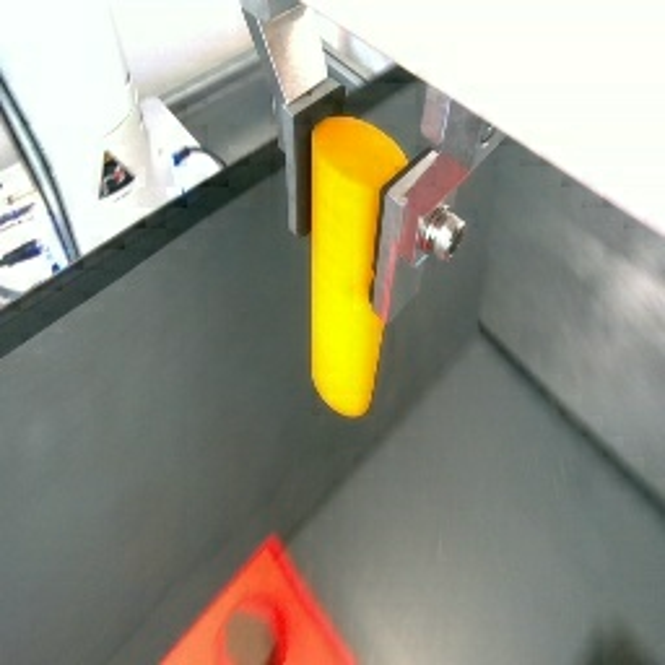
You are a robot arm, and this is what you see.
What's the distance to the spot at (268, 572) from the camera position in cm? No need to be exact.
30 cm.
The spot at (536, 323) further away than the spot at (328, 419)? (yes/no)
Yes.
Which object lies further away from the lens, the spot at (406, 289) or the spot at (219, 577)?
The spot at (219, 577).
distance the spot at (328, 419) and the spot at (624, 414)
[cm] No need to be exact.
28 cm.
Camera-to-spot at (552, 570) range in cm? No need to be exact.
35 cm.
What depth would a depth sensor at the camera report for the spot at (624, 414) in cm? No need to be exact.
38 cm.
